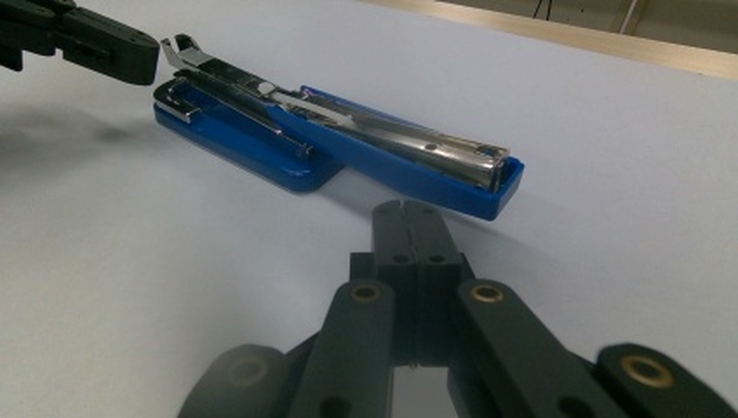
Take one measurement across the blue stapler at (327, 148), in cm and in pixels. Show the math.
Physical size ≈ 4.3 cm
Edge pixels: (314, 188), (345, 100)
Size in the image = √((345 − 314)² + (188 − 100)²) = 93 px
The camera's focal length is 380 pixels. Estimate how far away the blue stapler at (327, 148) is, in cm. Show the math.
Distance = focal length × physical size ÷ size in the image = 380 × 4.3 ÷ 93 = 17.6 cm
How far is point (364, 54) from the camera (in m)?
0.283
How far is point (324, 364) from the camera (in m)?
0.051
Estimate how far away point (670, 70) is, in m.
0.244
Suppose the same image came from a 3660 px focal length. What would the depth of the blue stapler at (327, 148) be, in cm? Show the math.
Distance = focal length × physical size ÷ size in the image = 3660 × 4.3 ÷ 93 = 169.2 cm
